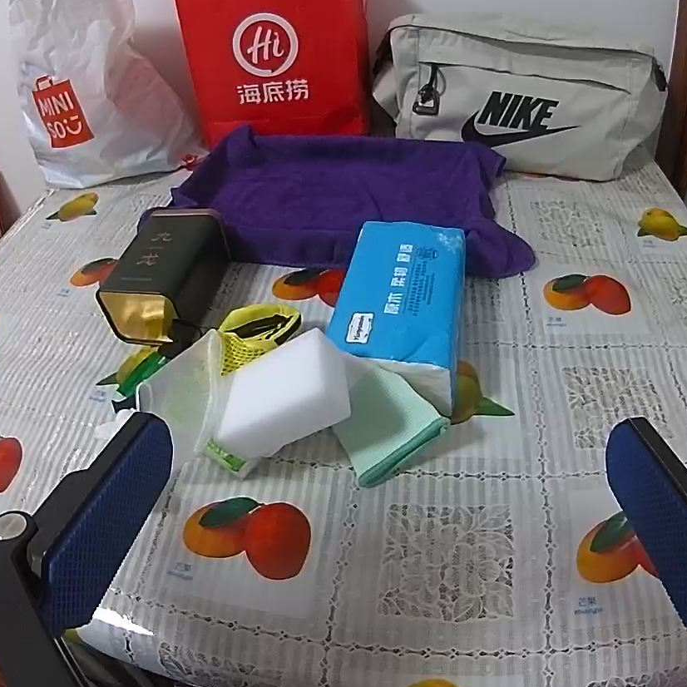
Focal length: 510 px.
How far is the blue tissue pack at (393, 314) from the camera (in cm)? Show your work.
Physical span ≈ 8.7 cm
Edges: (335, 308), (458, 322)
Apparent span = sqrt((458 - 335)^2 + (322 - 308)^2) = 124 px
Depth = focal length * physical span / apparent span = 510 * 8.7 / 124 = 35.8 cm
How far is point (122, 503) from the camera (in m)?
0.081
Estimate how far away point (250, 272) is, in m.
0.484
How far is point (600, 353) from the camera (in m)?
0.391
